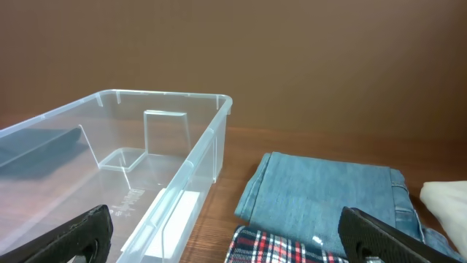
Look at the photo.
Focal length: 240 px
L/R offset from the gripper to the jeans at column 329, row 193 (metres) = right: 0.14
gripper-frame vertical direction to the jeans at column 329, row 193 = down
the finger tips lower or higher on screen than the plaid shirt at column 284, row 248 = higher
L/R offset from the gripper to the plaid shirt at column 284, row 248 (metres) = right: 0.05
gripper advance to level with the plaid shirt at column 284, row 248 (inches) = 4
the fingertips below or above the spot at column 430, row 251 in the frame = above
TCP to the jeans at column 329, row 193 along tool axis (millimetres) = 194
